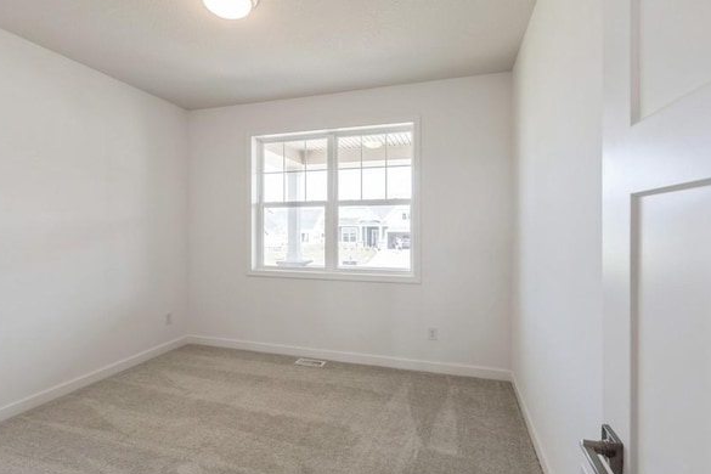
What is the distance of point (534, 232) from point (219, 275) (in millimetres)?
3309

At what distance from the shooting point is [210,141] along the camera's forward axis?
161 inches

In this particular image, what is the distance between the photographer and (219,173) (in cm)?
405

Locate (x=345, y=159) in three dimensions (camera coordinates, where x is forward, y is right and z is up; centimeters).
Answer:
(378, -11, 83)

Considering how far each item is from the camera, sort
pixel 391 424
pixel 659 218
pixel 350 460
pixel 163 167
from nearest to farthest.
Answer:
1. pixel 659 218
2. pixel 350 460
3. pixel 391 424
4. pixel 163 167

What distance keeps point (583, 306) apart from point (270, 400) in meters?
2.34

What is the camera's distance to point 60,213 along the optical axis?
2.85 metres

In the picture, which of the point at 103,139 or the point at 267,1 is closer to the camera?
the point at 267,1

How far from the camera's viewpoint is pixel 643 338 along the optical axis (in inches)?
24.6

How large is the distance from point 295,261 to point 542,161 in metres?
2.70

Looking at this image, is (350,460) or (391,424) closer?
(350,460)

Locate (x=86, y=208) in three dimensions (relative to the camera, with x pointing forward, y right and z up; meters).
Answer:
(3.06, -2.37, 0.25)

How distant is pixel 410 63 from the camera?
2.99m

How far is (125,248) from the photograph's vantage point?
3.45 meters

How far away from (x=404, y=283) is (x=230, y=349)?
6.99 feet

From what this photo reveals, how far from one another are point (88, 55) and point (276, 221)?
85.6 inches

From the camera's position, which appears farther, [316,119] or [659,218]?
[316,119]

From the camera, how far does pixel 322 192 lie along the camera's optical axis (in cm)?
385

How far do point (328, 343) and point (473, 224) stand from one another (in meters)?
1.90

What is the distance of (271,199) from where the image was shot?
4.06 meters

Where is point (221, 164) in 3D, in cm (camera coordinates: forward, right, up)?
(404, -155, 84)

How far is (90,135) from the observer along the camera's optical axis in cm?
309

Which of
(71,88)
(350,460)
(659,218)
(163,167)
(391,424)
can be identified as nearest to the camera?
(659,218)
